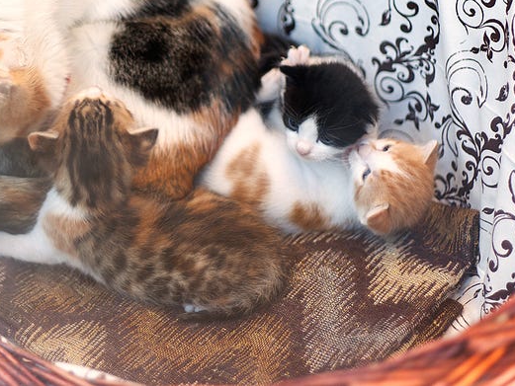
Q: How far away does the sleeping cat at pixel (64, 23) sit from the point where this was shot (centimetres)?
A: Approx. 94.0cm.
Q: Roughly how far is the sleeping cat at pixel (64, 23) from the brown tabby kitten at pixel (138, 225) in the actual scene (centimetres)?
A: Approx. 15.6cm.
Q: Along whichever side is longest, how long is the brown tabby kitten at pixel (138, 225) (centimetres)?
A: Approx. 19.0cm.
